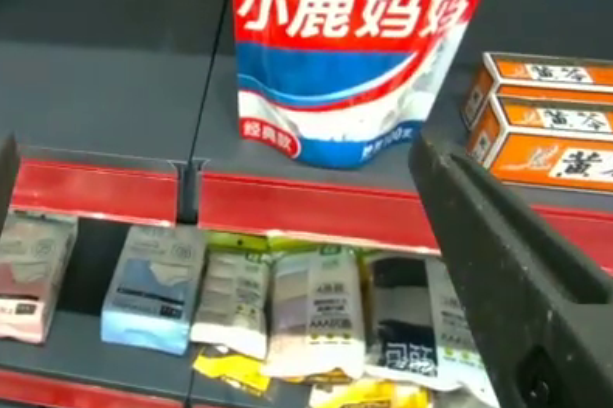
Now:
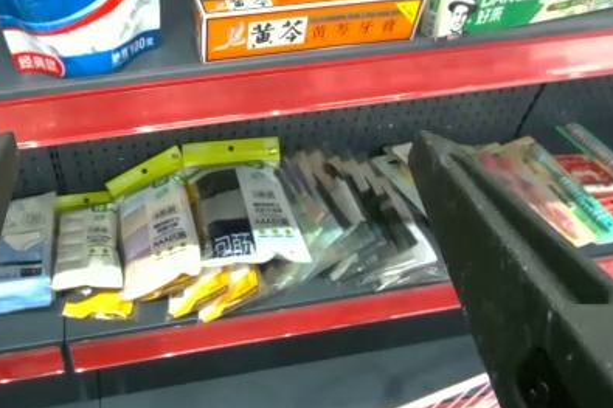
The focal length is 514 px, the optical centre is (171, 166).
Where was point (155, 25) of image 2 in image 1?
[422, 115]
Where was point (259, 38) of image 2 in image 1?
[573, 167]
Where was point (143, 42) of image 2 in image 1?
[399, 133]
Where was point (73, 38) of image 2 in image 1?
[323, 119]
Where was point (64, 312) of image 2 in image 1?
[194, 365]
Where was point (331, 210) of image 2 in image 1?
hidden
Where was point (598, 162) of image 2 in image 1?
out of view
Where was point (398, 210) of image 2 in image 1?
out of view
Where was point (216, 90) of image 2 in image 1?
hidden
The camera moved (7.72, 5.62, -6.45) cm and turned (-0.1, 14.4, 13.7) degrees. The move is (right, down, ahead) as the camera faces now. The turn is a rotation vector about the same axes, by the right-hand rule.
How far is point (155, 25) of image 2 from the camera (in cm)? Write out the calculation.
Same point in image 1: (422, 115)
Lens distortion: small
Without the rotation = (422, 115) rotated by (0.1, -14.4, -13.7) degrees = (261, 79)
Shift in x = 261 - 155 = 106 px
Pixels from centre = 261 - 171 = 90 px
Depth = (focal length * move right - pixels from centre * move ahead) / shift = (514 * 7.72 - 90 * (-6.45)) / 106 = (3968.08 - (-580.5)) / 106 = 4548.58 / 106 = 42.9 cm
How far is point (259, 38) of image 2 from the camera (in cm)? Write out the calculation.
Same point in image 1: (573, 167)
Lens distortion: small
Without the rotation = (573, 167) rotated by (0.1, -14.4, -13.7) degrees = (388, 98)
Shift in x = 388 - 259 = 129 px
Pixels from centre = 388 - 171 = 217 px
Depth = (focal length * move right - pixels from centre * move ahead) / shift = (514 * 7.72 - 217 * (-6.45)) / 129 = (3968.08 - (-1399.65)) / 129 = 5367.73 / 129 = 41.6 cm
